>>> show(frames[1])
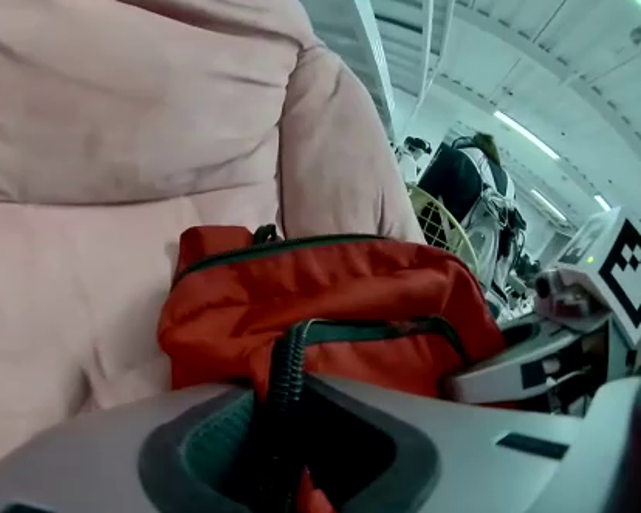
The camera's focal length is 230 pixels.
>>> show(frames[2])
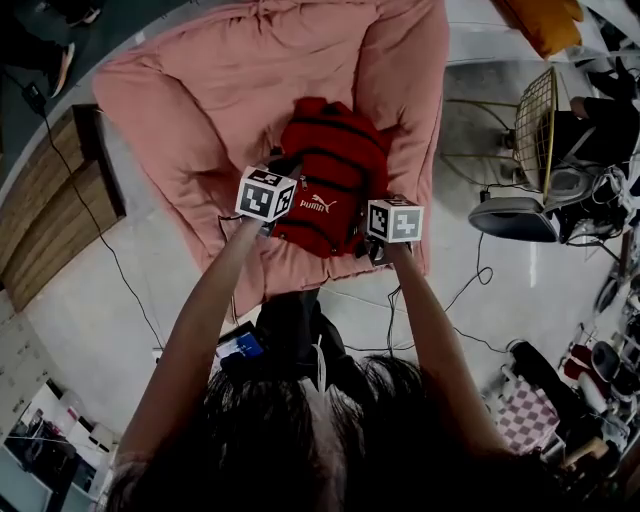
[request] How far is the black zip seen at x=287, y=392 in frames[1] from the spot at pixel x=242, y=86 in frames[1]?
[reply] 21.2 cm.
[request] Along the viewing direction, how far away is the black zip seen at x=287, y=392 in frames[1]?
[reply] 8.8 cm.
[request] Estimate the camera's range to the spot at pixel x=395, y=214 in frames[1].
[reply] 29.7 cm.
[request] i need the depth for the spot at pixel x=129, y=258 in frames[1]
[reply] 13.2 cm.
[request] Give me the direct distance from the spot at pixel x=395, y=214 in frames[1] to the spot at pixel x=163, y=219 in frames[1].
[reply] 26.2 cm.
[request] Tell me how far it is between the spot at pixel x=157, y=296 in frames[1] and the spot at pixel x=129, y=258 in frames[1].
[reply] 3.8 cm.
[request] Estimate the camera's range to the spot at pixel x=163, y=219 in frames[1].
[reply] 15.6 cm.
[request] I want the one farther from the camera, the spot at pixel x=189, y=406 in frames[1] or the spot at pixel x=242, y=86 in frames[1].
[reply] The spot at pixel x=242, y=86 in frames[1].
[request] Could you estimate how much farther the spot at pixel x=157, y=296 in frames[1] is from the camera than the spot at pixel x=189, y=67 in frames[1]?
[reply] 4.0 cm.
